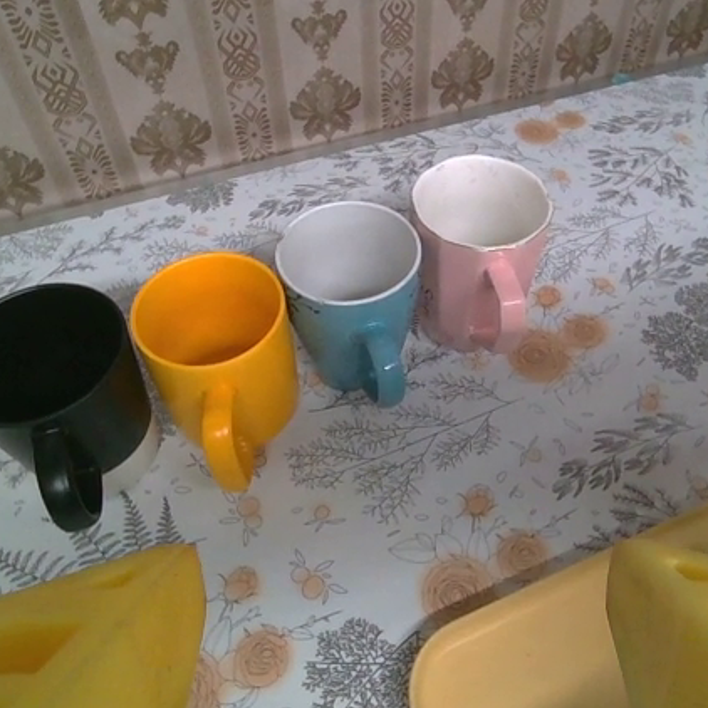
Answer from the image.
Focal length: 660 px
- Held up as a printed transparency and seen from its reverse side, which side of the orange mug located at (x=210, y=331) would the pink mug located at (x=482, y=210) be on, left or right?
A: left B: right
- A
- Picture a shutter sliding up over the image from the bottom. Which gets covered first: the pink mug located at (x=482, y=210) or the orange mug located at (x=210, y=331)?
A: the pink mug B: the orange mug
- B
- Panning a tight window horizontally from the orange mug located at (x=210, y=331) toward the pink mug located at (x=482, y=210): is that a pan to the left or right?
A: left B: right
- B
